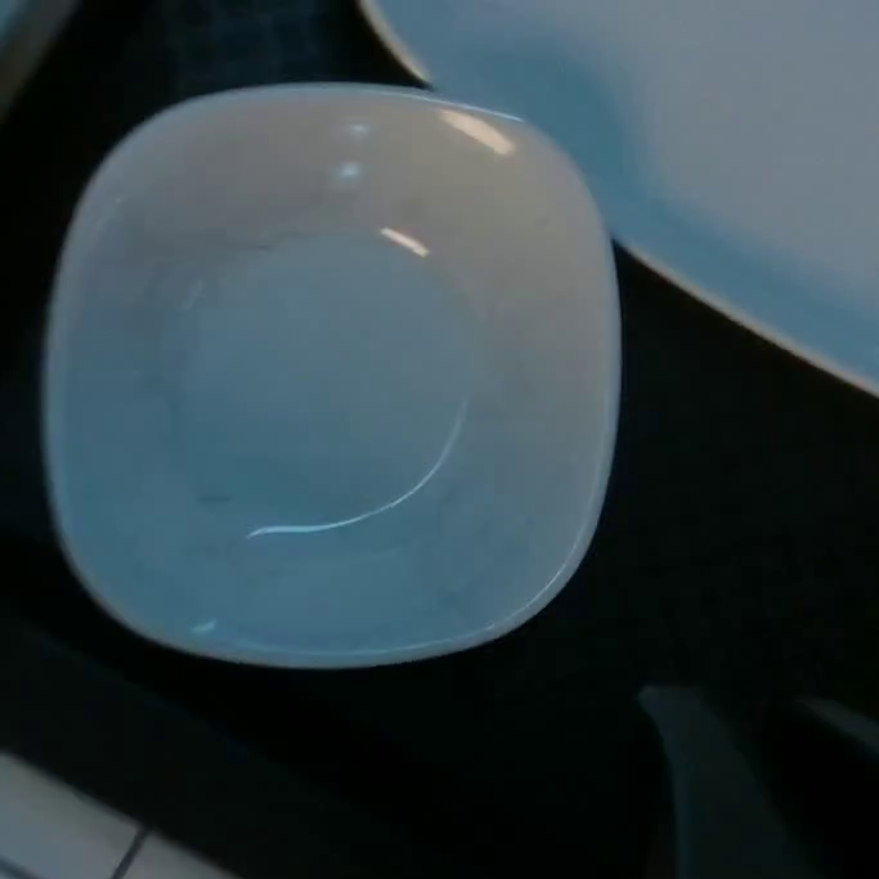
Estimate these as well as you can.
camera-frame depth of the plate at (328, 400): 11.0 in
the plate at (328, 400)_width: 5.0 in
